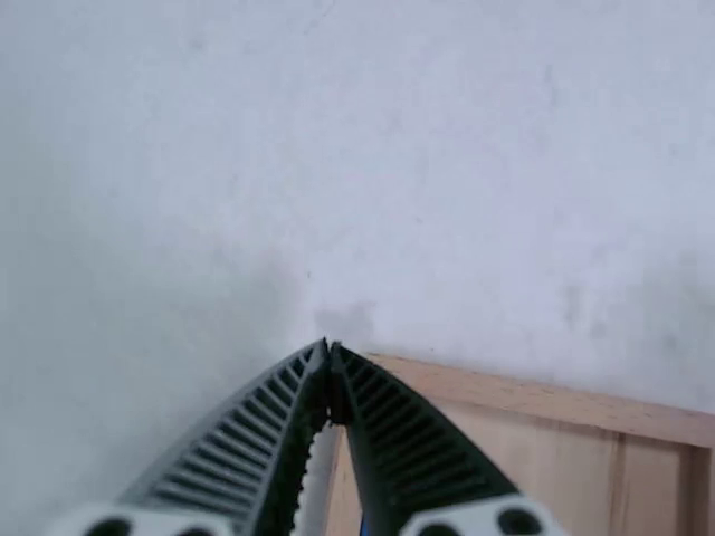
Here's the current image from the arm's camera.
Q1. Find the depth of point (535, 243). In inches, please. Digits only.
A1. 6

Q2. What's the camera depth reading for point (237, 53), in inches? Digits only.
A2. 6

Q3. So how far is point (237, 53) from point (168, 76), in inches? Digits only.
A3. 1

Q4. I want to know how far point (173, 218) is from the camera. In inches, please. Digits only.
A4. 6

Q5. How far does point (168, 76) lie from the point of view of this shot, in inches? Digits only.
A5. 6

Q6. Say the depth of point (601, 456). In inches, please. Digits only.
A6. 6

